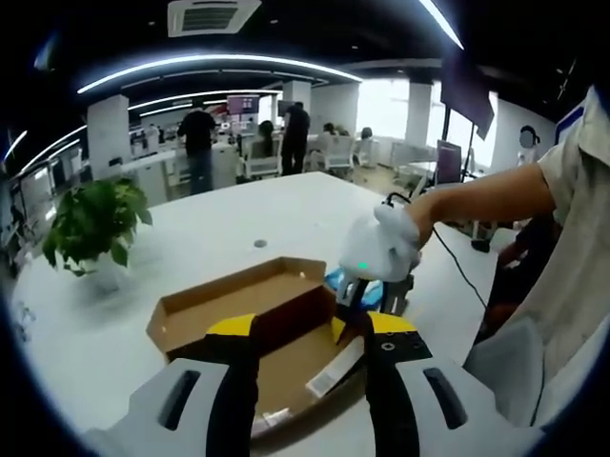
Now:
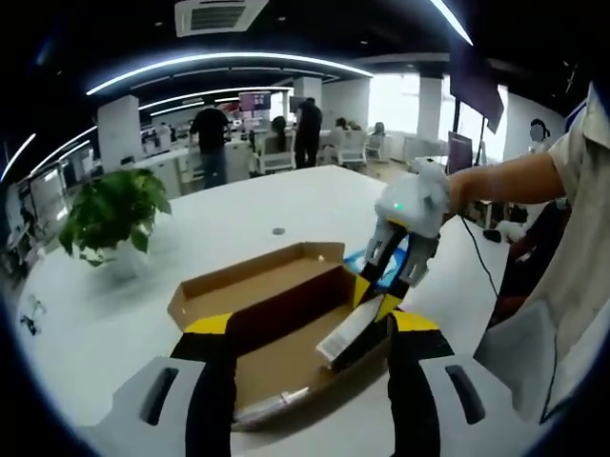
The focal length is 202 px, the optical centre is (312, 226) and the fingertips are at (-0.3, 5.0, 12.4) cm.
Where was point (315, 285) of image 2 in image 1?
[295, 305]
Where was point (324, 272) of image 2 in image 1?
[306, 292]
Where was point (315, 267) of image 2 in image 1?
[297, 284]
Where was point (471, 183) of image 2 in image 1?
[449, 202]
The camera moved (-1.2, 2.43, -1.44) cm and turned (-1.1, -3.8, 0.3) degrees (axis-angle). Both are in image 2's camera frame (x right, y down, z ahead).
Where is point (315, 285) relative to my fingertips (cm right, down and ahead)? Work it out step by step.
Match in image 1: (295, 305)
Lens distortion: too large to triangulate
Estimated depth ≈ 33.4 cm
Right of the camera ≈ 0.6 cm
Down from the camera ≈ 9.9 cm
Offset = (right, down, depth) - fingertips = (0.6, 9.9, 33.4) - (-0.3, 5.0, 12.4) = (0.9, 4.9, 21.0) cm
Is that point where the fingertips would close? no
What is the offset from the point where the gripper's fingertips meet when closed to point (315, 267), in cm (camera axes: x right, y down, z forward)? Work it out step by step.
Match in image 1: (297, 284)
Lens distortion: too large to triangulate
Estimated depth ≈ 38.5 cm
Right of the camera = (x - centre x) · depth / focal length = (315 - 312) · 38.5 / 202 = 0.6 cm
Down from the camera = (y - centre y) · depth / focal length = (267 - 226) · 38.5 / 202 = 7.8 cm
Offset = (right, down, depth) - fingertips = (0.6, 7.8, 38.5) - (-0.3, 5.0, 12.4) = (0.9, 2.8, 26.1) cm
Is that point where the fingertips would close? no
